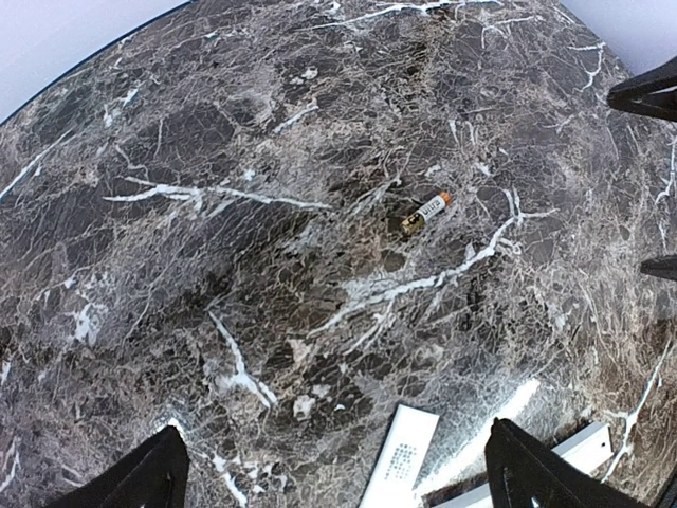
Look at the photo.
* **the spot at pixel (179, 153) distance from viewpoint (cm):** 25
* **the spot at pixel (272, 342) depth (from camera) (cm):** 22
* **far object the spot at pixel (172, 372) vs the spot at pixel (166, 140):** spot at pixel (166, 140)
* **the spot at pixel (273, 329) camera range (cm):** 22
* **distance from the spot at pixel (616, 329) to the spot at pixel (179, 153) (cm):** 39
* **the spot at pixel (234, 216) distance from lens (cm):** 24
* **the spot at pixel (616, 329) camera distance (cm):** 24
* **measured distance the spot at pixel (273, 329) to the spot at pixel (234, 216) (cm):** 8
